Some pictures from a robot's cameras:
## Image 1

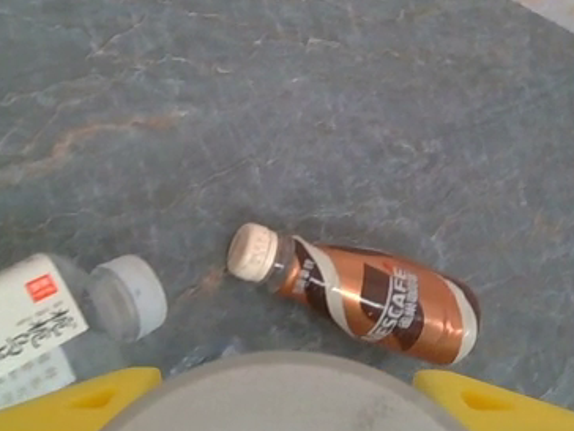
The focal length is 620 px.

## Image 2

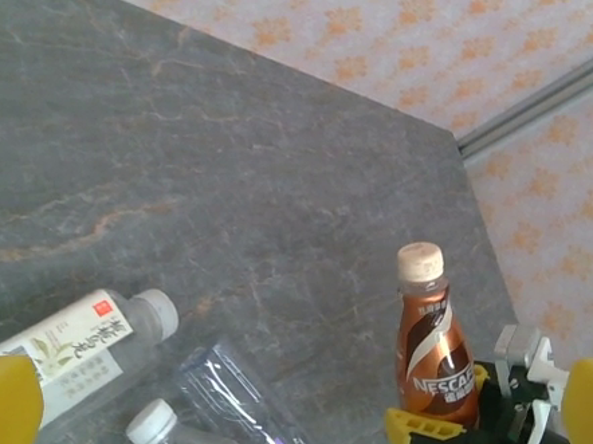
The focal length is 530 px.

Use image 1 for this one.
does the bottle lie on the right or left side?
Right
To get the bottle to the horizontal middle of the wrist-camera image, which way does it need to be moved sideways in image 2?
Left
